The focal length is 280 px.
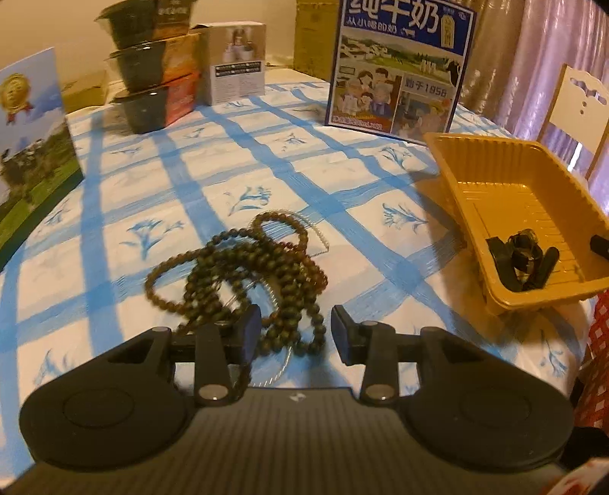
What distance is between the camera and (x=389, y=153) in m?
0.40

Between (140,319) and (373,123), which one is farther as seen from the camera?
(373,123)

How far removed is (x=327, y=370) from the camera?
167mm

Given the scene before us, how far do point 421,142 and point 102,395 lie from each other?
1.748 ft

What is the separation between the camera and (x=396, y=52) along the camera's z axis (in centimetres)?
36.2

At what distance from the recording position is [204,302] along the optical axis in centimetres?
18.7

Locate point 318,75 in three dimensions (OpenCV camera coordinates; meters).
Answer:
(0.071, -0.550, 0.830)

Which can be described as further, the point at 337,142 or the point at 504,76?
the point at 504,76

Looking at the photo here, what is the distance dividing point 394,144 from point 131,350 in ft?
1.51

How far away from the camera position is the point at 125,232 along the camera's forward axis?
24.4 centimetres

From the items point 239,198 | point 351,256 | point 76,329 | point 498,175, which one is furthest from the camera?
point 498,175

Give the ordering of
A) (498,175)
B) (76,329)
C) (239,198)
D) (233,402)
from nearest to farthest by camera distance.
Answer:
(233,402), (76,329), (239,198), (498,175)

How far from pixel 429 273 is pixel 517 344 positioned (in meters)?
0.11

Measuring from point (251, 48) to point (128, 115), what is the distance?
28.8cm

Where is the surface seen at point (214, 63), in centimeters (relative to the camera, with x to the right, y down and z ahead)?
(-16.5, -35.8, 47.5)

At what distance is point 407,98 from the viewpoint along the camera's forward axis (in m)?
0.41

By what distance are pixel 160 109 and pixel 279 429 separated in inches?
20.46

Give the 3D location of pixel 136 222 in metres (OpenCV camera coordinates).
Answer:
(-0.163, -0.019, 0.256)

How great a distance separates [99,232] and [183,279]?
122 millimetres

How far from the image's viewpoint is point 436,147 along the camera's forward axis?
327 millimetres

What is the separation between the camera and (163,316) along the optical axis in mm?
185

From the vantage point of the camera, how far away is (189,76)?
1.526 ft

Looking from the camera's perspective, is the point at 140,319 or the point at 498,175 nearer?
the point at 140,319
